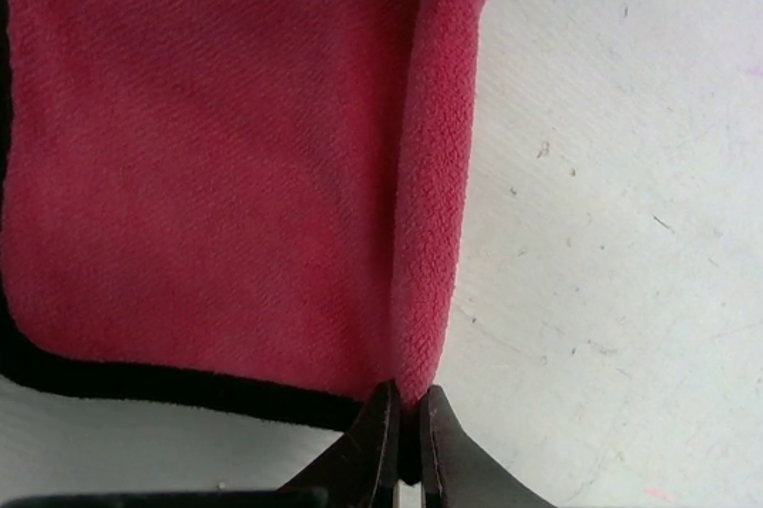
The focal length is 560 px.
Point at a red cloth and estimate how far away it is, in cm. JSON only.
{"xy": [235, 201], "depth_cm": 15.8}
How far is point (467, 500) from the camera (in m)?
0.078
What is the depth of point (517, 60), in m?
0.196
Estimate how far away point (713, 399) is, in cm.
25.0
